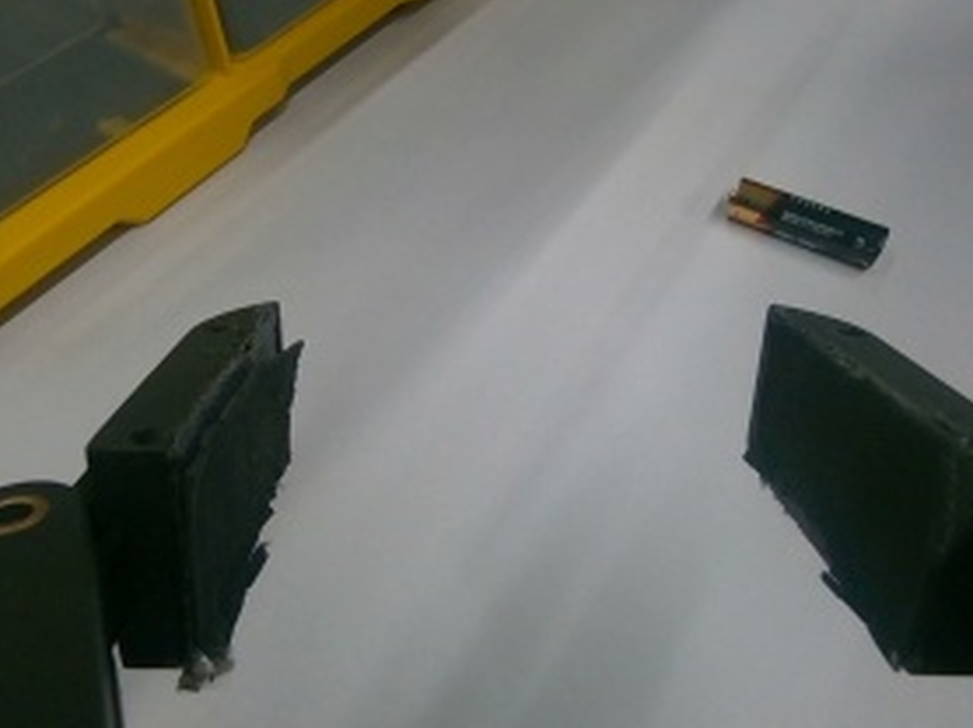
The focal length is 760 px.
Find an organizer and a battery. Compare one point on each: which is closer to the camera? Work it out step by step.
Organizer: at (8, 54), depth ~ 21.3 cm
Battery: at (803, 222), depth ~ 24.9 cm
Depths: 21.3 < 24.9
Closer: organizer
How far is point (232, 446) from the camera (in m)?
0.07
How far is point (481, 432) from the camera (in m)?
0.22
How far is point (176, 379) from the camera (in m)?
0.07
